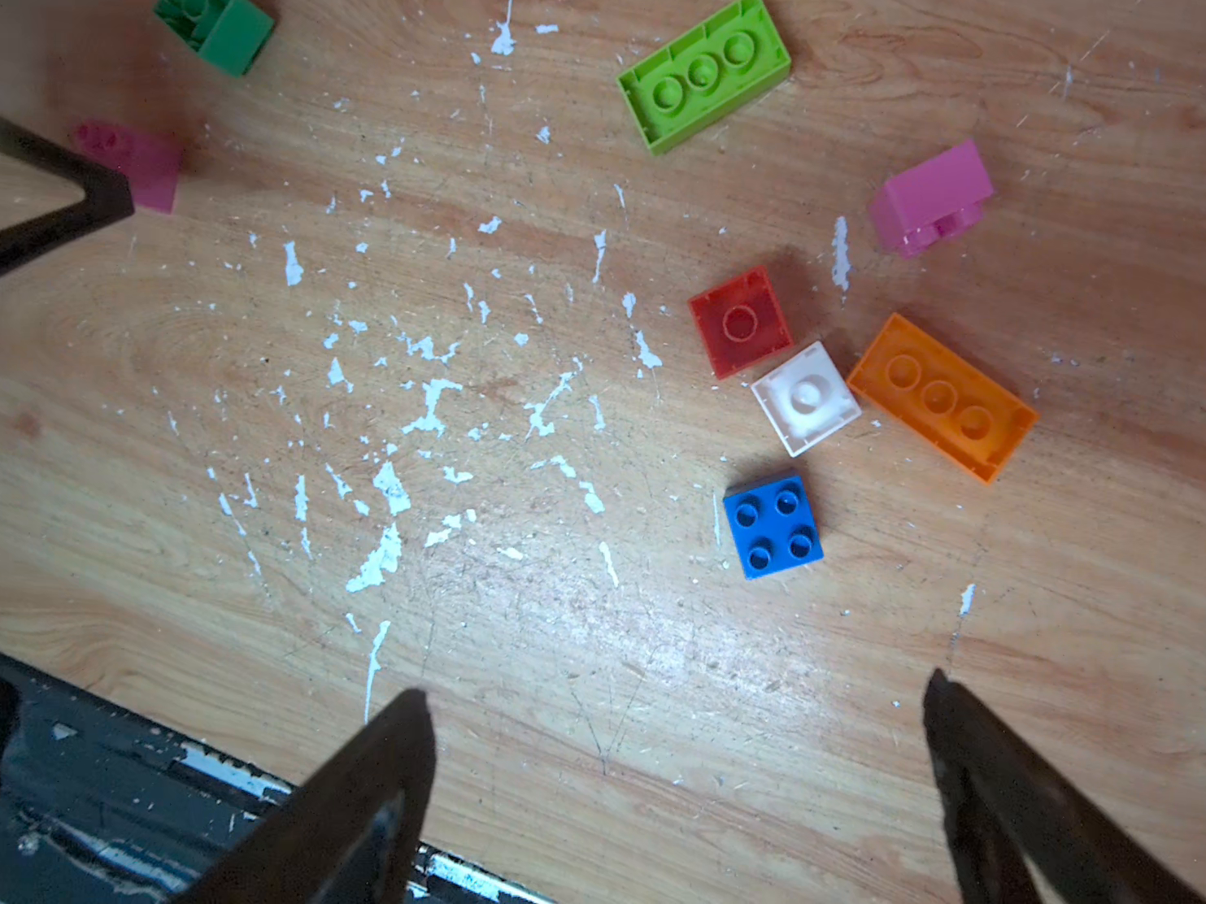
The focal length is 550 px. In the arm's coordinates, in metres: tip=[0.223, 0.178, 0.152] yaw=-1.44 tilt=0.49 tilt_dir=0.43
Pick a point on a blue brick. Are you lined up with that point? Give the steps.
Blue brick: at (770, 515)
Going straight down, the gripper lands at: (731, 541)
Error right in the image ≈ 0.015 m
Error up in the image ≈ 0.010 m
Image right, in the arm's axes = (cos(yaw), sin(yaw)) = (cos(-1.44), sin(-1.44)) = (0.130, -0.991)
Image up, in the arm's axes = (-sin(yaw), cos(yaw)) = (0.991, 0.130)
Move = error right × image right + error up × image up = 0.015 × (0.130, -0.991) + 0.010 × (0.991, 0.130) = (0.012, -0.014) m
Goal = tip + move = (0.223, 0.178) + (0.012, -0.014) = (0.235, 0.164) m
Length of the move = √(0.012² + (-0.014)²) = 0.018 m
Lined up (within 0.02 m)? 0.018 < 0.02, so yes
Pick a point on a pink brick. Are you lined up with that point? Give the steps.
Pink brick: at (927, 201)
Going straight down, the gripper lands at: (731, 541)
Error right in the image ≈ 0.068 m
Error up in the image ≈ 0.118 m
Image right, in the arm's axes = (cos(yaw), sin(yaw)) = (cos(-1.44), sin(-1.44)) = (0.130, -0.991)
Image up, in the arm's axes = (-sin(yaw), cos(yaw)) = (0.991, 0.130)
Move = error right × image right + error up × image up = 0.068 × (0.130, -0.991) + 0.118 × (0.991, 0.130) = (0.126, -0.052) m
Goal = tip + move = (0.223, 0.178) + (0.126, -0.052) = (0.349, 0.126) m
Length of the move = √(0.126² + (-0.052)²) = 0.136 m
Lined up (within 0.02 m)? 0.136 ≥ 0.02, so no
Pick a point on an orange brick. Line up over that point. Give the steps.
Orange brick: at (911, 373)
Going straight down, the gripper lands at: (731, 541)
Error right in the image ≈ 0.069 m
Error up in the image ≈ 0.063 m
Image right, in the arm's axes = (cos(yaw), sin(yaw)) = (cos(-1.44), sin(-1.44)) = (0.130, -0.991)
Image up, in the arm's axes = (-sin(yaw), cos(yaw)) = (0.991, 0.130)
Move = error right × image right + error up × image up = 0.069 × (0.130, -0.991) + 0.063 × (0.991, 0.130) = (0.071, -0.060) m
Goal = tip + move = (0.223, 0.178) + (0.071, -0.060) = (0.294, 0.118) m
Length of the move = √(0.071² + (-0.060)²) = 0.093 m
Lined up before the move (within 0.02 m)? 0.093 ≥ 0.02, so no
